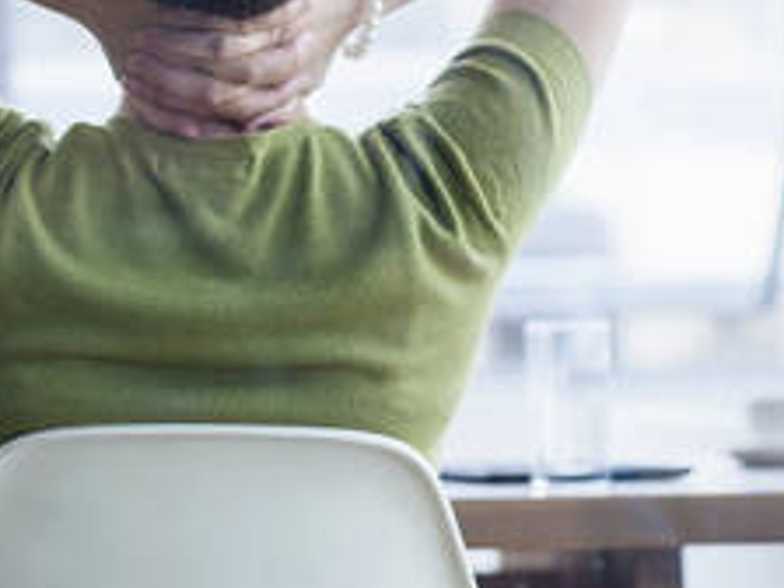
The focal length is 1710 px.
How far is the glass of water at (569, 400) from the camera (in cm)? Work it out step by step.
Edges: (569, 318), (571, 477)
Real size ≈ 11.6 cm
Apparent size = √((571 - 569)² + (477 - 318)²) = 159 px
Distance = focal length × real size / apparent size = 1710 × 11.6 / 159 = 124.8 cm
